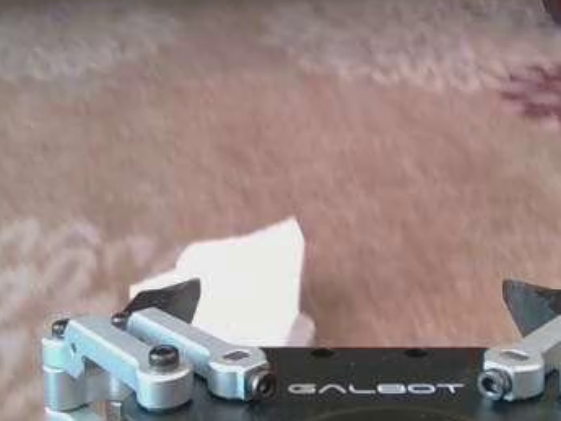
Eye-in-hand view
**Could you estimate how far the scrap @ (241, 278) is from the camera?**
About 35.1 centimetres.

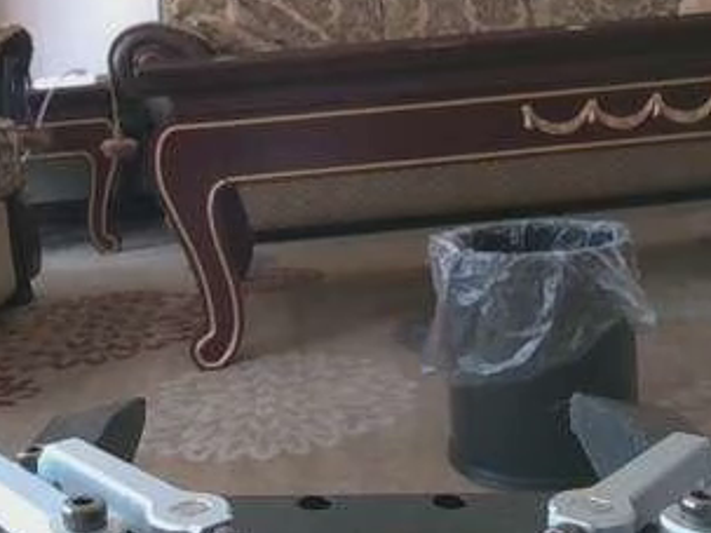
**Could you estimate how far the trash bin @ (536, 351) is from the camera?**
About 97.9 centimetres.

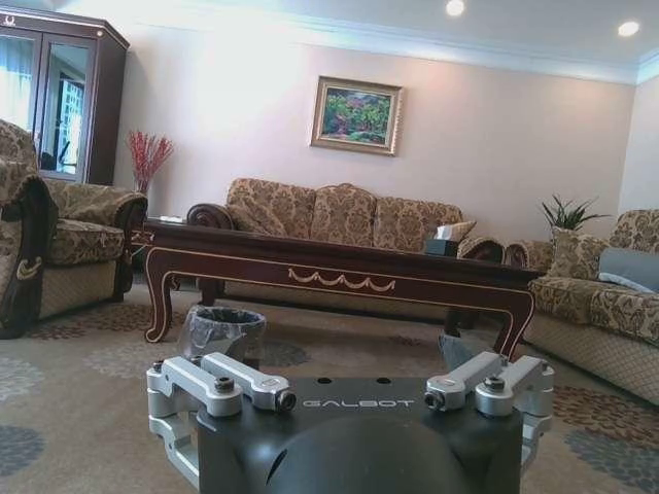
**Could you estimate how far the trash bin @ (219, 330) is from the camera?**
About 112.8 centimetres.

